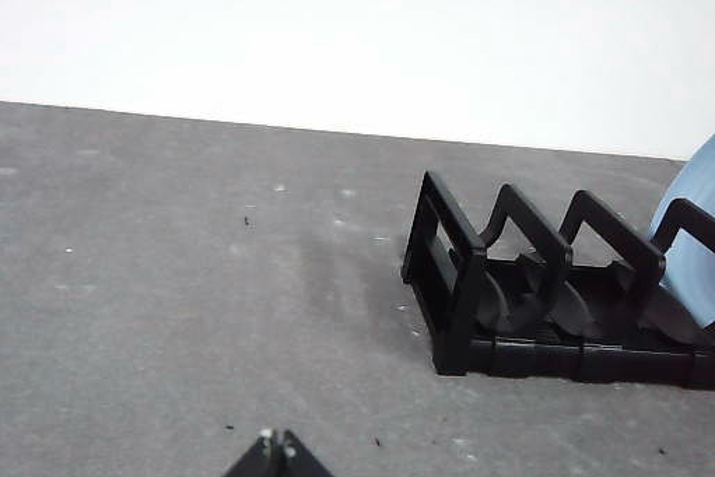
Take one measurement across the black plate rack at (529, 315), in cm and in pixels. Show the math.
Physical span ≈ 16.2 cm
Edge pixels: (401, 271), (661, 285)
Span in the image = √((661 − 401)² + (285 − 271)²) = 260 px
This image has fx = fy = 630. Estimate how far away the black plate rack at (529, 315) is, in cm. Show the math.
Depth = focal length × physical span / span in the image = 630 × 16.2 / 260 = 39.3 cm
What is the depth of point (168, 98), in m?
0.74
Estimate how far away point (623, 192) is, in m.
0.66
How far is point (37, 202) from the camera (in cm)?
50.5
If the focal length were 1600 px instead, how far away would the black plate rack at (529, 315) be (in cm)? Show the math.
Depth = focal length × physical span / span in the image = 1600 × 16.2 / 260 = 99.7 cm
